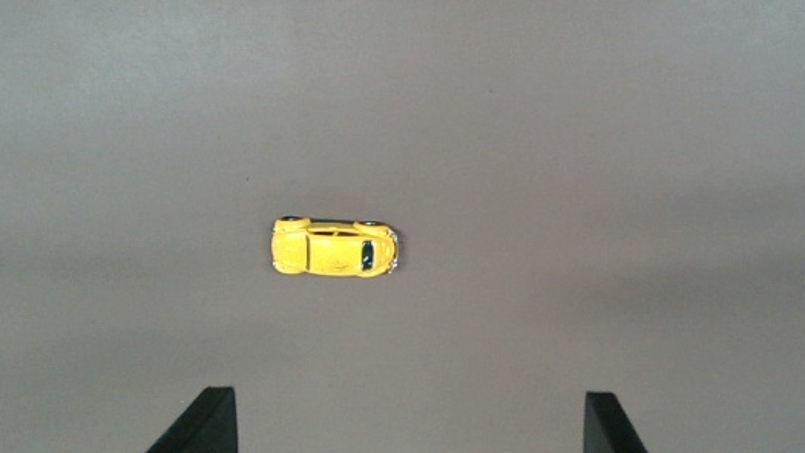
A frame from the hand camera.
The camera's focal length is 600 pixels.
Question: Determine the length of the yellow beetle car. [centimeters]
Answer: 10.6 centimetres.

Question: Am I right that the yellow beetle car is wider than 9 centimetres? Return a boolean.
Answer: False

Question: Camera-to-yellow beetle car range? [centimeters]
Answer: 49.7 centimetres.

